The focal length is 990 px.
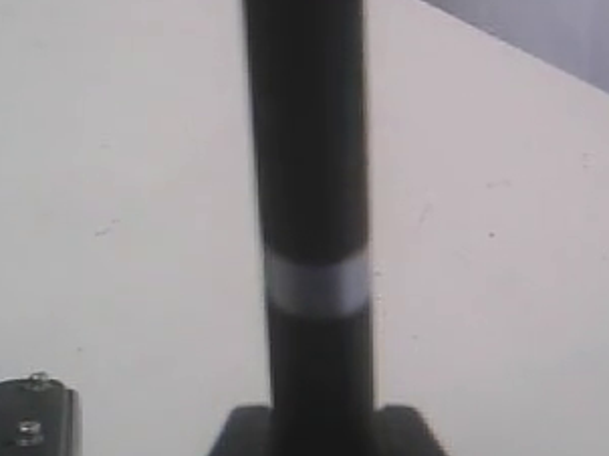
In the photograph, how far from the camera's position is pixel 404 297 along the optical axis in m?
0.462

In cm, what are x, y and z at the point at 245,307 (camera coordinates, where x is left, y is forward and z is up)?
(2.8, 46.6, -3.7)

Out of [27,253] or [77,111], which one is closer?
[27,253]

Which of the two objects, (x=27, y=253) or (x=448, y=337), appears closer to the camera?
(x=448, y=337)

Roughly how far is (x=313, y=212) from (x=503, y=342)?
1.196 ft

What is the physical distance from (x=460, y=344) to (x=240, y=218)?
14.5 cm

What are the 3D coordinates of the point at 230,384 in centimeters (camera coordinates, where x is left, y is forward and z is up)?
(3.2, 42.9, -6.7)

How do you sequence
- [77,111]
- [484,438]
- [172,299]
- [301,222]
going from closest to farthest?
[301,222]
[484,438]
[172,299]
[77,111]

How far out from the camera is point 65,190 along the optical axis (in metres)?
0.558

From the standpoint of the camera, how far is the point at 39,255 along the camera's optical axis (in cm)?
51.3

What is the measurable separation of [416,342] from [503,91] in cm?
22.0

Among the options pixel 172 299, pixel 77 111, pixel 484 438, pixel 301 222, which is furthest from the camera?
pixel 77 111

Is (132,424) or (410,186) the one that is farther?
(410,186)

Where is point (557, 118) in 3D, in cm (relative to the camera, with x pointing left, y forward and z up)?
(-14.5, 57.0, 6.3)

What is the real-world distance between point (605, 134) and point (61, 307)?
307 mm

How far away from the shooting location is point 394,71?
63.0 centimetres

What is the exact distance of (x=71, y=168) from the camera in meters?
0.576

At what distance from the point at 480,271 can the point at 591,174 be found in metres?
0.098

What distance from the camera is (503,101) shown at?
59.0 cm

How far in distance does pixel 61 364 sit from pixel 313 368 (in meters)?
0.380

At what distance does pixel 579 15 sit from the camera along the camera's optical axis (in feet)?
2.354

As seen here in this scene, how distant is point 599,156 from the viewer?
53.6cm

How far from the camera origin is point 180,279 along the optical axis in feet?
1.596
